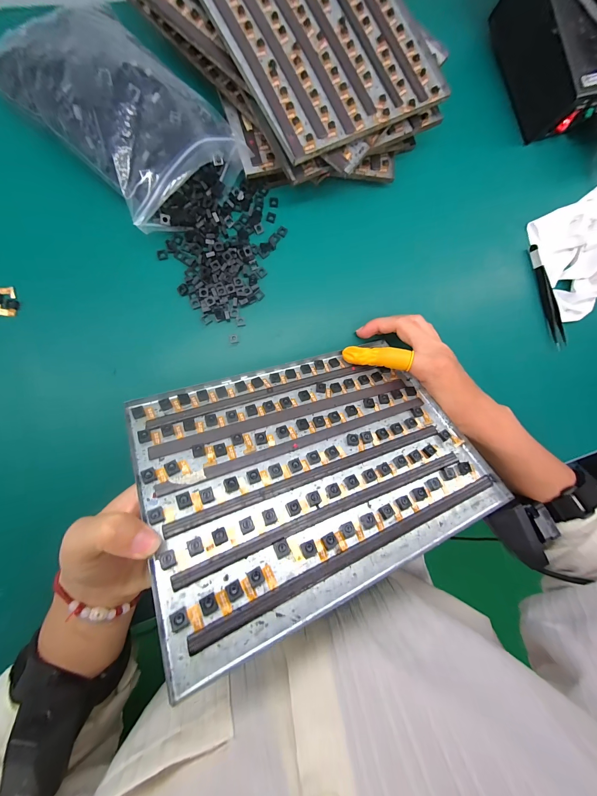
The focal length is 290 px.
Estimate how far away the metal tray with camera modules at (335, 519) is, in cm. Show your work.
Edge pixels: (169, 699), (511, 494)
Physical span across the view ~ 31.0 cm
Apparent span = sqrt((511 - 169)**2 + (699 - 494)**2) = 399 px
Distance = focal length * physical span / apparent span = 290 * 31.0 / 399 = 22.5 cm
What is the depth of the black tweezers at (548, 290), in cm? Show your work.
Edge pixels: (532, 245), (560, 345)
Physical span across the view ~ 12.3 cm
Apparent span = sqrt((560 - 532)**2 + (345 - 245)**2) = 104 px
Distance = focal length * physical span / apparent span = 290 * 12.3 / 104 = 34.3 cm
